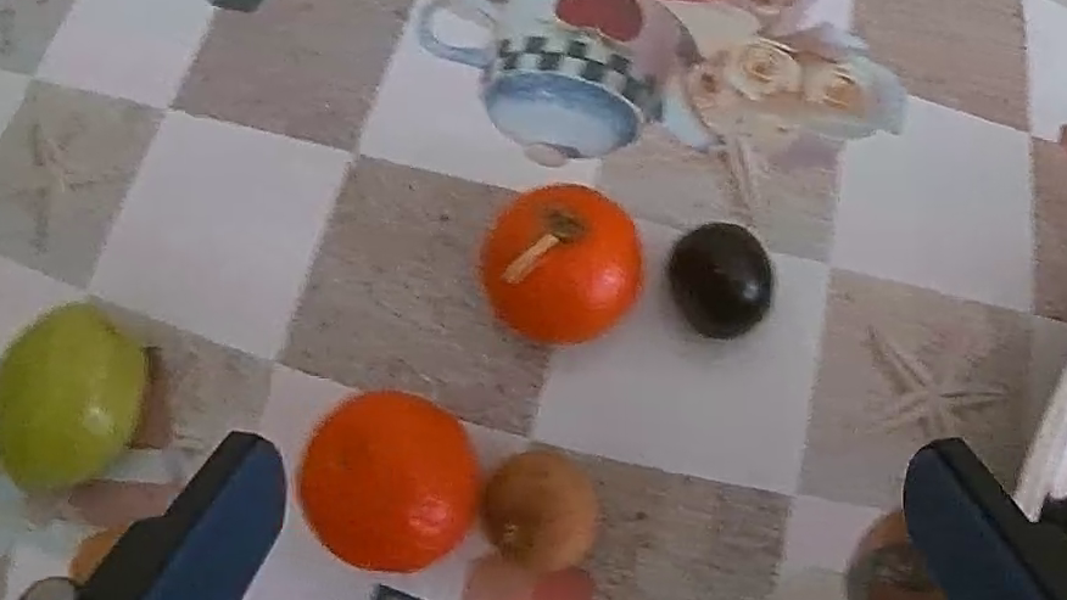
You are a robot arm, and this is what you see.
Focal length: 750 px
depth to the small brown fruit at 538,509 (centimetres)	14.8
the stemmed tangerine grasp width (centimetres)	3.7
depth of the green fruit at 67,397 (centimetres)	13.9
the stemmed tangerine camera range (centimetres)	15.9
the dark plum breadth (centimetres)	2.5
